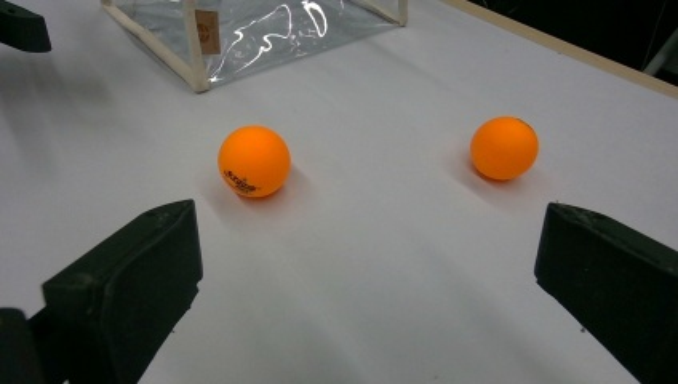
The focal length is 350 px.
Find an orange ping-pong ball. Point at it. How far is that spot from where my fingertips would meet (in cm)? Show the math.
Where the fingertips would meet: at (366, 211), depth ≈ 11.2 cm
Orange ping-pong ball: at (255, 159), depth ≈ 18.0 cm
Forward = object depth - fingertip depth = 18.0 - 11.2 = 6.8 cm
Right of the fingertips ≈ -5.2 cm
Down from the fingertips ≈ -2.3 cm
Total distance = sqrt(forward^2 + right^2 + down^2) = sqrt(6.8^2 + (-5.2)^2 + (-2.3)^2) = 8.9 cm
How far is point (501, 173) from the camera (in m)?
0.22
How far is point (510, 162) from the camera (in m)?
0.21
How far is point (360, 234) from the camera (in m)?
0.19
